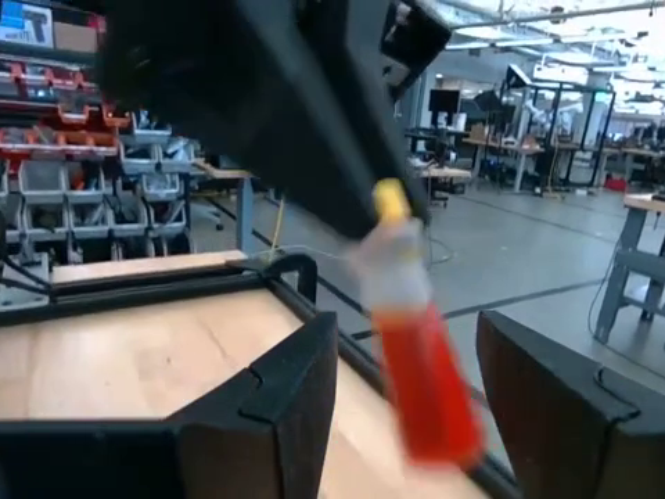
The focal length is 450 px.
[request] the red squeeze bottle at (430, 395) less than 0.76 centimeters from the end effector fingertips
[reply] no
